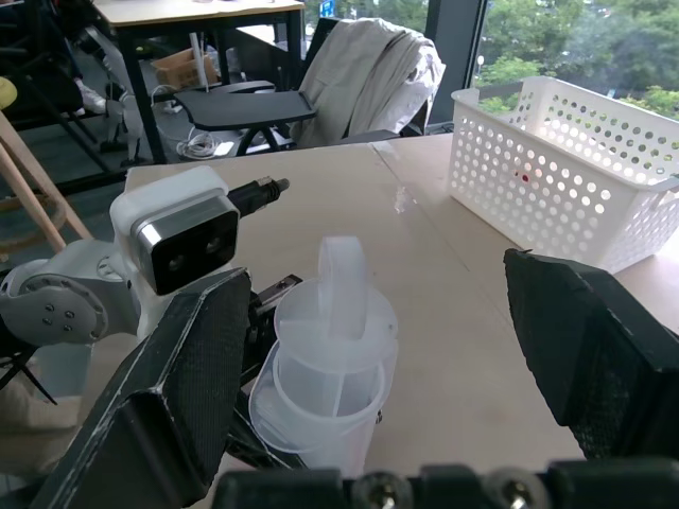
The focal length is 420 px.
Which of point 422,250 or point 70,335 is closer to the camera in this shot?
point 70,335

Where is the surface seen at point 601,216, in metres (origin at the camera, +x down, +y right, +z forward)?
(-0.033, 0.242, 0.373)

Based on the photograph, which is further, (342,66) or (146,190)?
(342,66)

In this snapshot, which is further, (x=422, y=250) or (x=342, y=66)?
(x=342, y=66)

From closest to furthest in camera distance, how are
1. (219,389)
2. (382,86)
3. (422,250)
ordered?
1. (219,389)
2. (422,250)
3. (382,86)

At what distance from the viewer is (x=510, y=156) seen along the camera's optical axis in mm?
451

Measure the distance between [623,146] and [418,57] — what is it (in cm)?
73.8

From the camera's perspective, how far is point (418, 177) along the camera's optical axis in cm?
61.3

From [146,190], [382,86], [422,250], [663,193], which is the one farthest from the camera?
[382,86]

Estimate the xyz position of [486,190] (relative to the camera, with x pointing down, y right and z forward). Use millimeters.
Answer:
(-76, 185, 502)

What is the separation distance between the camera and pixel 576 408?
74 millimetres

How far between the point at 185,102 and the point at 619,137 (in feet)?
3.51

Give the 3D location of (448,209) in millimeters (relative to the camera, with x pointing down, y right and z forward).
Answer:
(-58, 151, 546)

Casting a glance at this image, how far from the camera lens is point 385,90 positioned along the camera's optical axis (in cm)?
115.0

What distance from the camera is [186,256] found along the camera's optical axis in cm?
18.1

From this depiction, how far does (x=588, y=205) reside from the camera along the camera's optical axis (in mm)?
382

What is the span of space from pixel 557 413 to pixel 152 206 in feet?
0.53

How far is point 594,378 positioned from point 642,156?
1.702 ft

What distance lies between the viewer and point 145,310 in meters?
0.21

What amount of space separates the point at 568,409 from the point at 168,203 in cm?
16.2

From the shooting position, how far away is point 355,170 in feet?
2.05

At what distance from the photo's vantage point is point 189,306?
7.5cm
